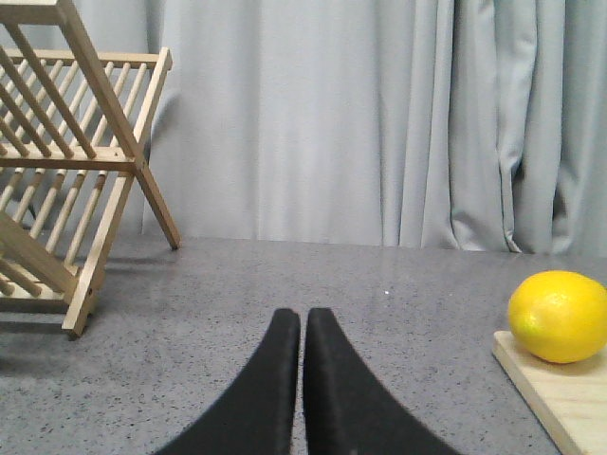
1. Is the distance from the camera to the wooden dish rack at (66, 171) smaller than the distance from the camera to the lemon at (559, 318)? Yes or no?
No
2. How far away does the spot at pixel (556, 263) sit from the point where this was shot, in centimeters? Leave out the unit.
66.0
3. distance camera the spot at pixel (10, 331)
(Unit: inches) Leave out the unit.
15.9
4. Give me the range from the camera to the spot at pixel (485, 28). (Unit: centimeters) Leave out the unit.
64.5
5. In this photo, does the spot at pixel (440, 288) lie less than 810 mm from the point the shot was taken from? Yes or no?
Yes
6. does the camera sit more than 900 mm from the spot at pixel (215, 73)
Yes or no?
No
